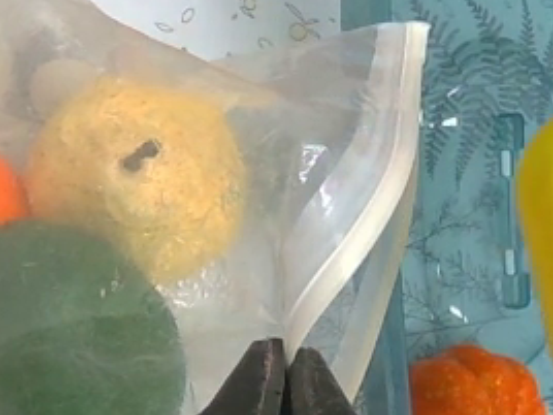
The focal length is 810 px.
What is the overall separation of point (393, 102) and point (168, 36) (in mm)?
173

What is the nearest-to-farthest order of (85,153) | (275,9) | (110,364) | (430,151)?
(110,364)
(85,153)
(275,9)
(430,151)

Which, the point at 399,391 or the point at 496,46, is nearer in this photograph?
the point at 399,391

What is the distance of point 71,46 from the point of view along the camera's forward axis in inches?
11.89

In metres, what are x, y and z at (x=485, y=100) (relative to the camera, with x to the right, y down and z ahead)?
(0.110, -0.056, 0.427)

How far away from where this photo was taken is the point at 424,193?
0.412 m

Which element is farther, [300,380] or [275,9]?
[275,9]

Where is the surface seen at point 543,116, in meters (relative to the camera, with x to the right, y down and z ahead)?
(0.147, -0.050, 0.446)

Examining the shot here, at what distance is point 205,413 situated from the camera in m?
0.104

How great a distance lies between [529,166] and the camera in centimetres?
21.1

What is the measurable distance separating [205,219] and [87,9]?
0.124 meters

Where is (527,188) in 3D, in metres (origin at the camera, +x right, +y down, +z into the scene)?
(0.066, -0.005, 0.213)

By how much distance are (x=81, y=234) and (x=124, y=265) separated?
0.60 inches

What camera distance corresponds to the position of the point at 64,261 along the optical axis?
22.5 centimetres

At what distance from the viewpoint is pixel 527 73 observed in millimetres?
440

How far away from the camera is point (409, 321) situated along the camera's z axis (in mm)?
410

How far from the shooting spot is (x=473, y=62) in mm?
423

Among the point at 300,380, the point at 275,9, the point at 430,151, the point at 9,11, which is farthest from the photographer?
the point at 430,151

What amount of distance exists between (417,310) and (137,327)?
0.217 metres

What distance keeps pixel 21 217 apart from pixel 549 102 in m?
0.314

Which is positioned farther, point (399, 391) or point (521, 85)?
point (521, 85)

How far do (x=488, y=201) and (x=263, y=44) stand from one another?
0.150 meters

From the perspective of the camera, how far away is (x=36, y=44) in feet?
0.971
